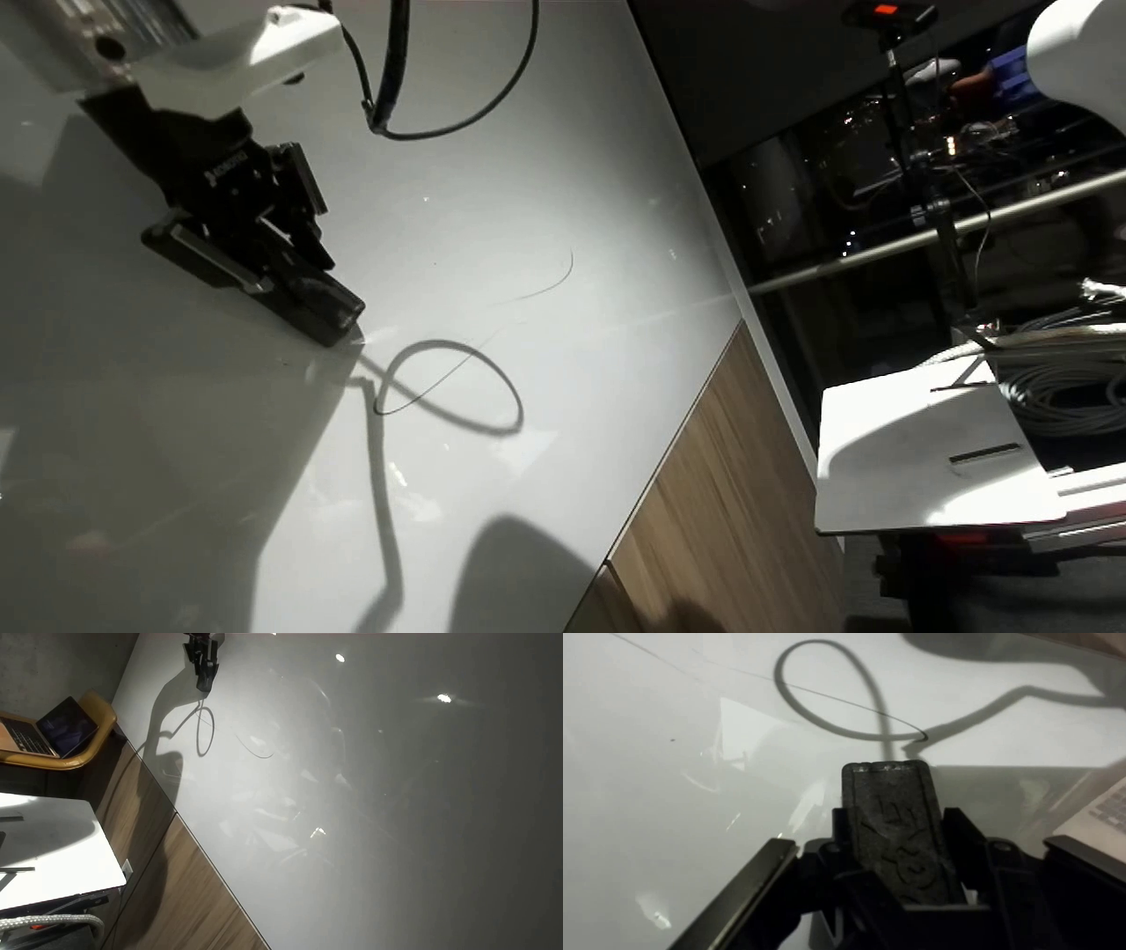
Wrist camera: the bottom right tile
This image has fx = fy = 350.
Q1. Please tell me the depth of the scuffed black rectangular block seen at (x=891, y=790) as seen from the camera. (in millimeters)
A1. 165 mm

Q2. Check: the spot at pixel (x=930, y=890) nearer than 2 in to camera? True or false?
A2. false

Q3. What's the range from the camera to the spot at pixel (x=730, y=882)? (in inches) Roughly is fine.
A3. 4 in

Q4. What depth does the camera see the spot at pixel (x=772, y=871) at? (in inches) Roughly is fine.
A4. 4 in

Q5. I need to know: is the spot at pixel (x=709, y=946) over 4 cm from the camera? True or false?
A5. true

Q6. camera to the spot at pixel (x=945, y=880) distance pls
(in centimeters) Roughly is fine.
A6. 14 cm

